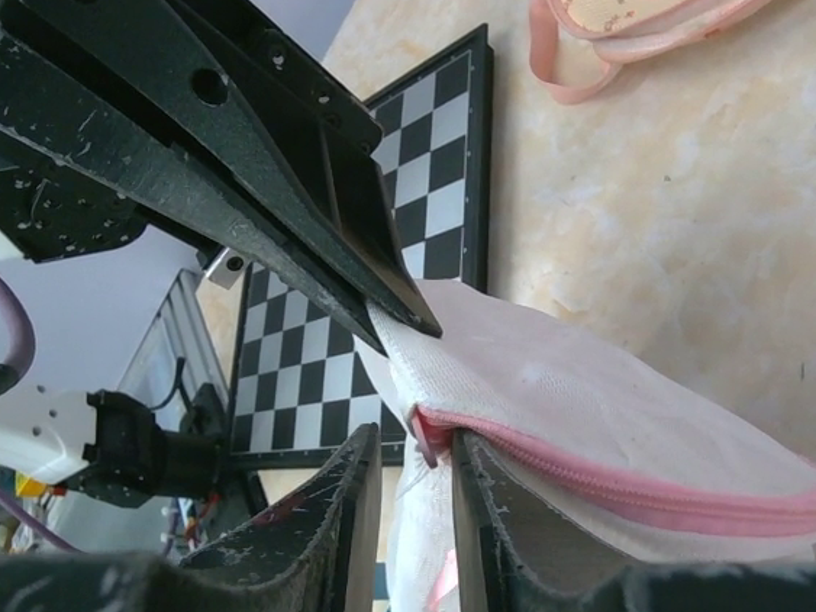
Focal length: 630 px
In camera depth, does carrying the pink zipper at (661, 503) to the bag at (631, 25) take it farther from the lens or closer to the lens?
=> Farther.
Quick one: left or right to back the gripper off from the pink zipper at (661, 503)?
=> Left.
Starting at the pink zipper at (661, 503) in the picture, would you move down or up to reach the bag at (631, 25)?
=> Up.
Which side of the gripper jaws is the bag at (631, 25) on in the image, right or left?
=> Right.
